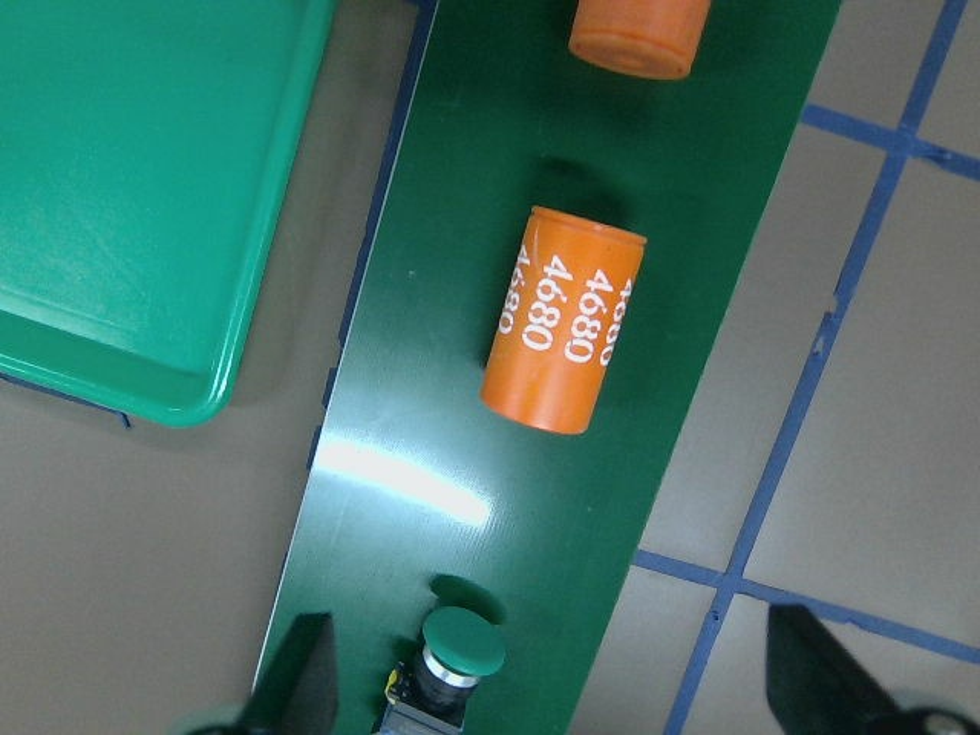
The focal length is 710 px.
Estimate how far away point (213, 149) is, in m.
0.354
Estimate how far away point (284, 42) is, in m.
0.343
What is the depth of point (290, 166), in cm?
33.5
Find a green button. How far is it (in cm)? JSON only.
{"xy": [464, 642], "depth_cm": 31.5}
